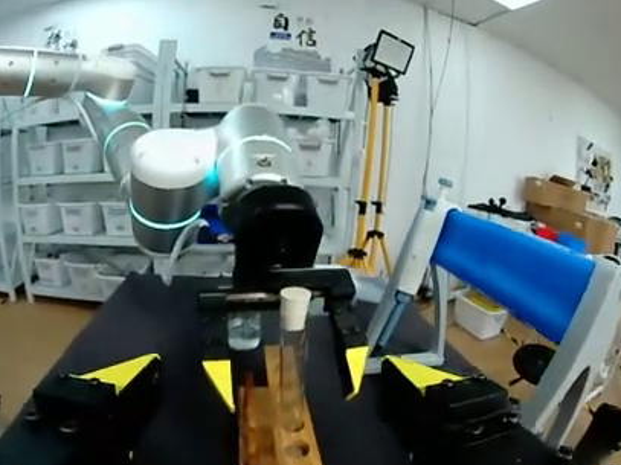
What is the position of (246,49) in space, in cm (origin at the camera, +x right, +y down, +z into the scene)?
(-45.0, -140.3, 213.9)

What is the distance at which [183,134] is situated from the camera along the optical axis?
14.44 inches

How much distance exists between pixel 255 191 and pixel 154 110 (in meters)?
1.794

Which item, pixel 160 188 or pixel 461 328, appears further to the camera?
pixel 461 328

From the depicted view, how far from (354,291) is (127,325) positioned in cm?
46.5

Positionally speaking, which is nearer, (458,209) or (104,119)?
(458,209)

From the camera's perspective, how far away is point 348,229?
6.745ft

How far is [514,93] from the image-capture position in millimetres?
2642

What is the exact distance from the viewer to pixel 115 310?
559mm

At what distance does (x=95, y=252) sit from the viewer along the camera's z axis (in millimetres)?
2026

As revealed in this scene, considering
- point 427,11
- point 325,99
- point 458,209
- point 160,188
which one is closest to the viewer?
point 160,188

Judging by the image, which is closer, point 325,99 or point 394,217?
point 325,99

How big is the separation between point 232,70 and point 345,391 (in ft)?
6.074

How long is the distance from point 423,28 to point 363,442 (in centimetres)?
305.5

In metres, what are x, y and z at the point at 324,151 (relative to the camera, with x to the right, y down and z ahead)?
(0.085, -0.470, 1.838)

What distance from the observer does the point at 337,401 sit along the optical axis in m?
0.395

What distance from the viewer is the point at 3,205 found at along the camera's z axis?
5.840 ft

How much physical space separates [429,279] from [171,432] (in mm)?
2767

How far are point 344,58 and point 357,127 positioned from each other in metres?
0.865

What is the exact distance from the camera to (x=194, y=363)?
0.444 meters

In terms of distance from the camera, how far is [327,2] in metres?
2.154

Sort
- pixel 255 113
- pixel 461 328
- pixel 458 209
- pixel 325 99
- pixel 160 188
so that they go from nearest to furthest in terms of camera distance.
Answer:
pixel 160 188 → pixel 458 209 → pixel 255 113 → pixel 325 99 → pixel 461 328

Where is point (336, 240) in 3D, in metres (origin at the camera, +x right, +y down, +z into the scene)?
(0.176, 0.050, 2.179)
